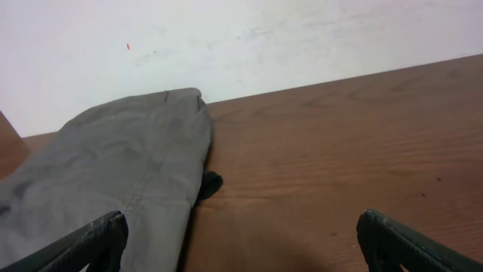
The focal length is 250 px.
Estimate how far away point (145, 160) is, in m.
0.358
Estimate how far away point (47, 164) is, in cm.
36.3
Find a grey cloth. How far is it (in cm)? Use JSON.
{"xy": [119, 162], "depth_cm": 34.7}
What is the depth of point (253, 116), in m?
0.522
